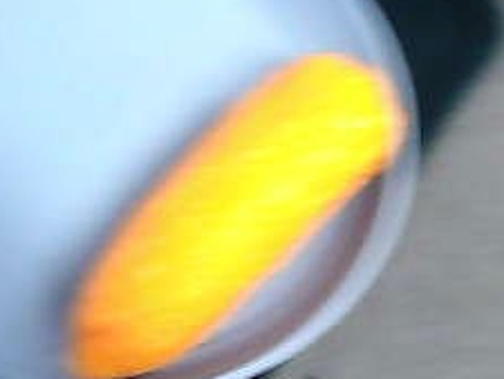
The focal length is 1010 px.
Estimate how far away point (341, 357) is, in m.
0.35
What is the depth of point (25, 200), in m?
0.35
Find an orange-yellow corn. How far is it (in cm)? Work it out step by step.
Pixel: (296, 146)
Endpoints: (70, 362), (375, 72)
Apparent span = sqrt((375 - 70)^2 + (362 - 72)^2) = 421 px
Physical span: about 12.9 cm
Distance = focal length * physical span / apparent span = 1010 * 12.9 / 421 = 30.9 cm
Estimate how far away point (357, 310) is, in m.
0.36
